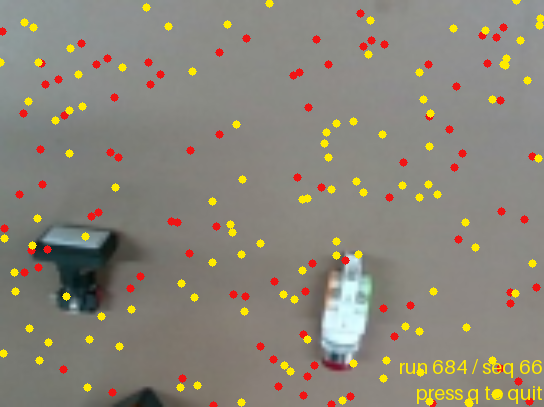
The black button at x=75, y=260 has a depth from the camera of 48.9 cm.
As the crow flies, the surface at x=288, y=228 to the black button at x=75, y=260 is 14.9 cm.
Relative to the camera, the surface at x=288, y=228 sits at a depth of 50.3 cm.
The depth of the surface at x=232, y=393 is 53.7 cm.
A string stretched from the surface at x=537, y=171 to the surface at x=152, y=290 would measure 29.5 cm.
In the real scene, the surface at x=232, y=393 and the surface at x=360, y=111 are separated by 23.8 cm, point to point.
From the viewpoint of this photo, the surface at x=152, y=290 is 52.4 cm away.
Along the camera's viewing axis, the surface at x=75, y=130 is 50.2 cm out.
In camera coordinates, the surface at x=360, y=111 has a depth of 47.8 cm.
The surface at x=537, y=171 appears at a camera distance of 47.4 cm.
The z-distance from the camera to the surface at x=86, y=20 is 48.4 cm.
